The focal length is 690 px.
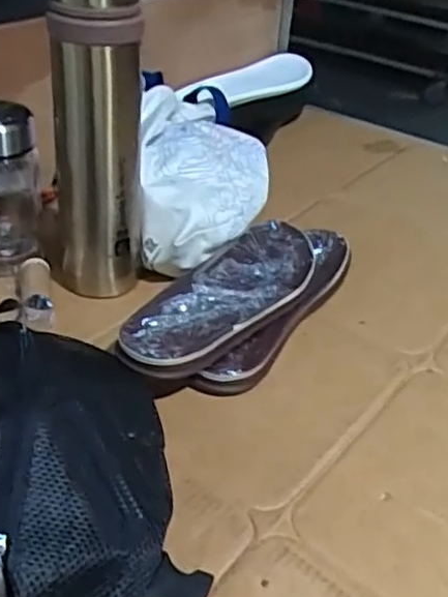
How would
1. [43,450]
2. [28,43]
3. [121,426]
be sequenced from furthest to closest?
1. [28,43]
2. [121,426]
3. [43,450]

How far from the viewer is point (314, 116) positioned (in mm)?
1133

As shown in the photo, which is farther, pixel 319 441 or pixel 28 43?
pixel 28 43

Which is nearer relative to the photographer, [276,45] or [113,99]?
[113,99]

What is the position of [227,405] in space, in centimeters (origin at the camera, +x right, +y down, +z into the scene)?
(0.3, 9.1, 58.7)

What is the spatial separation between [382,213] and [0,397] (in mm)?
606

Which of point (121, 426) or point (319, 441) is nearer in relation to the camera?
point (121, 426)

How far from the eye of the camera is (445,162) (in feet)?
3.31

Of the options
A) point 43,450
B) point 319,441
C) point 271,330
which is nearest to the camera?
point 43,450

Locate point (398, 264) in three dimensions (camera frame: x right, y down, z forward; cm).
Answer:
(19.6, -3.8, 77.6)

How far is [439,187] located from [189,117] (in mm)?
359

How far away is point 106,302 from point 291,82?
537 millimetres

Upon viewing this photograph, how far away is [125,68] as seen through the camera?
57.9cm

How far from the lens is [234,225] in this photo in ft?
2.35

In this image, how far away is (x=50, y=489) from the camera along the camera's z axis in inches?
15.70

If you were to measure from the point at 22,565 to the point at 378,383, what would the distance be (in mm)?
357

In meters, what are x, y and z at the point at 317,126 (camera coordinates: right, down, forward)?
(0.149, -0.274, 1.111)

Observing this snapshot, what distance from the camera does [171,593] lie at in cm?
41.3

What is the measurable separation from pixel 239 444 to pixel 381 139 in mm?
709

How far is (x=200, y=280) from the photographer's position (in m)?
0.64

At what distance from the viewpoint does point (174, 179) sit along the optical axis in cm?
71.5

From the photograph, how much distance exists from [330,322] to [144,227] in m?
0.21

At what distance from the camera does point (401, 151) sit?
1055 mm
